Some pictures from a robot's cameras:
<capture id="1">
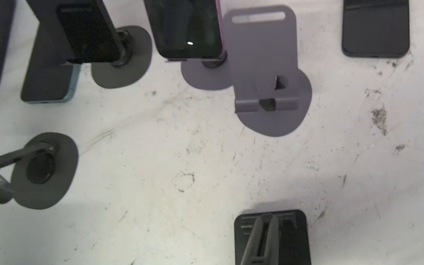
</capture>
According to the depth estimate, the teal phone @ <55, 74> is 40.9 cm from the camera.
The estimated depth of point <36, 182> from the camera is 37.1 cm.
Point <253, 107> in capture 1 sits 25.9 cm from the camera.
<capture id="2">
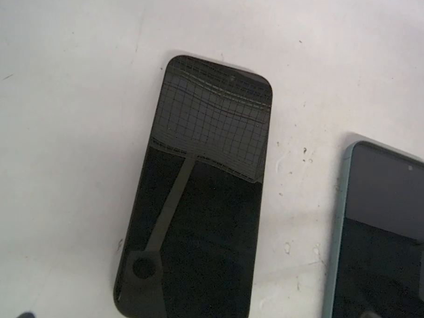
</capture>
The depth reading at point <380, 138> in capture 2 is 23.2 cm.
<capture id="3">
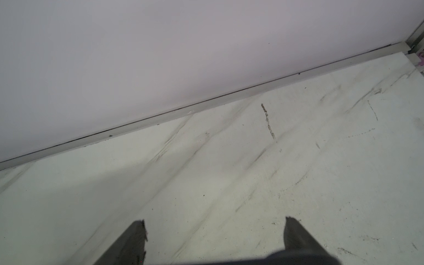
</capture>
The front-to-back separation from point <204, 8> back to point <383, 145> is 5.7 cm.
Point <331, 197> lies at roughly 28.5 cm from the camera.
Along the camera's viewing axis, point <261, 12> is 25.9 cm out.
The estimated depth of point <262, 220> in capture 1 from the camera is 25.1 cm.
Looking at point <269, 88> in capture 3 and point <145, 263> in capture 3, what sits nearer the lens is point <145, 263> in capture 3.
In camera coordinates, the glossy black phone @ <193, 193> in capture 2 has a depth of 18.4 cm.
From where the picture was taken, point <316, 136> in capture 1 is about 28.4 cm away.
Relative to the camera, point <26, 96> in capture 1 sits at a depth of 41.4 cm.
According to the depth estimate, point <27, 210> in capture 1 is 37.1 cm from the camera.
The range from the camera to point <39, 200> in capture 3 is 38.8 cm.
